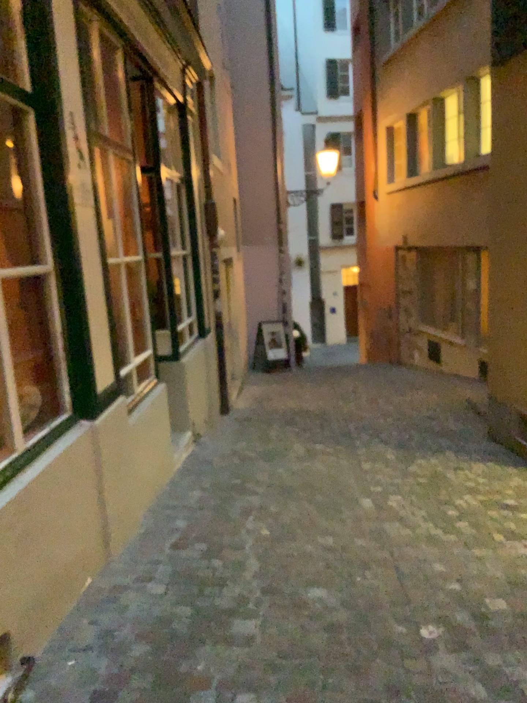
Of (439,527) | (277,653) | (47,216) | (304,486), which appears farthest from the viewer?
(304,486)

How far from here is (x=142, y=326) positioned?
4613 millimetres

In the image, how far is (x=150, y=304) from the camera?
480 cm

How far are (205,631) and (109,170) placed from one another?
2.61m

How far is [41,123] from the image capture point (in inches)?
110

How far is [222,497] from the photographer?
13.5 feet

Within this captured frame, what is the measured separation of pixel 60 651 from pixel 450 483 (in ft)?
9.81

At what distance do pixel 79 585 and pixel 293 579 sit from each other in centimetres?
102

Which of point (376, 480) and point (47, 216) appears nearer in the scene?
point (47, 216)

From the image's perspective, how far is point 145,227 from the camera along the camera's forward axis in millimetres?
4617

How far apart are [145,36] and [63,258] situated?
2.45m

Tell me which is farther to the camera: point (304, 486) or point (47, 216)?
point (304, 486)

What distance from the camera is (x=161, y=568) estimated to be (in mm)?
3002

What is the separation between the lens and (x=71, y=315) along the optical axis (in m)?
2.98

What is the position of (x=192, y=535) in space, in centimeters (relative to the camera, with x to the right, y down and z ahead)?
(-41, 112, 343)

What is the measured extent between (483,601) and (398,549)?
0.63m

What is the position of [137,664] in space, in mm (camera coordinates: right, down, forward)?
(-469, 1201, 2195)

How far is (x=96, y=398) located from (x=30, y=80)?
1.61m

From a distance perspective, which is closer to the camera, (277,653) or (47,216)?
(277,653)

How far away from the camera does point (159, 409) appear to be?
456 cm

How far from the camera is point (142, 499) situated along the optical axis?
3.95m

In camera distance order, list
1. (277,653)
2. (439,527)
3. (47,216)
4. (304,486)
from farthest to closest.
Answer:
(304,486) > (439,527) > (47,216) > (277,653)

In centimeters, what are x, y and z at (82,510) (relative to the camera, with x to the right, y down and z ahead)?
(-88, 81, 286)
